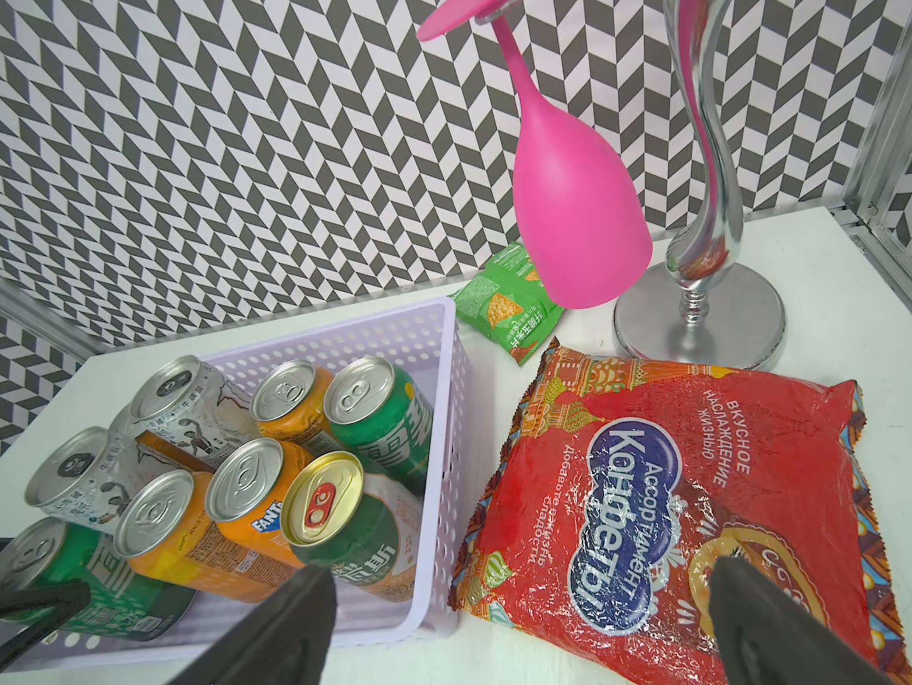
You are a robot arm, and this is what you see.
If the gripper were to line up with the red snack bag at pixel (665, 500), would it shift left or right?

Hmm, right.

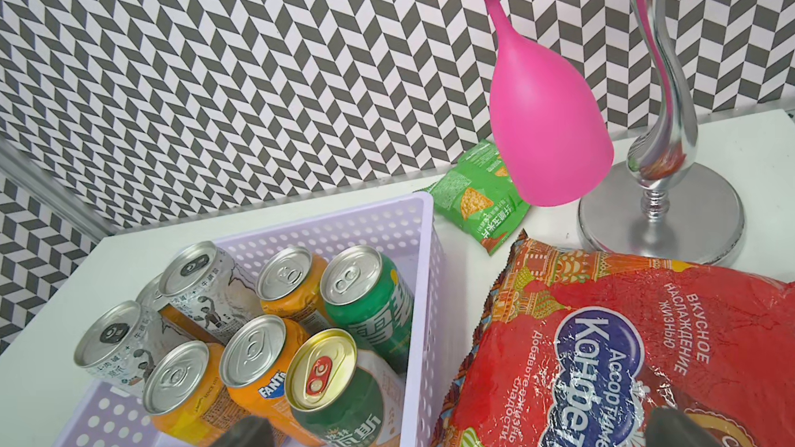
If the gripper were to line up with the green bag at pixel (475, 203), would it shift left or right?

Hmm, right.

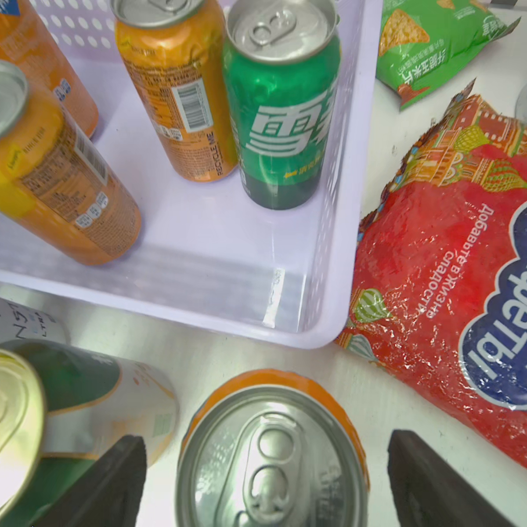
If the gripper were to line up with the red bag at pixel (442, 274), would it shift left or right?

Hmm, right.

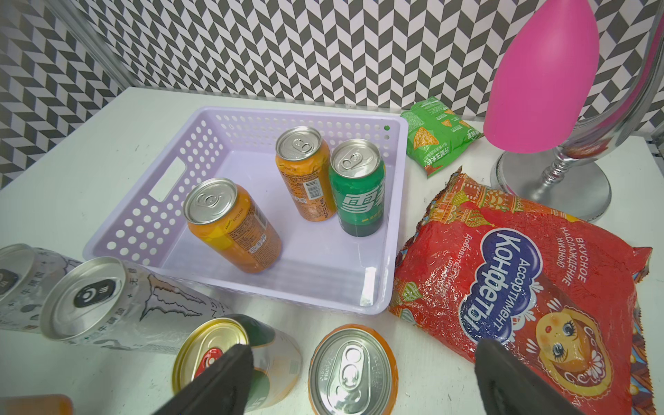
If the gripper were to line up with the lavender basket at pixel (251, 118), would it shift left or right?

Hmm, left.

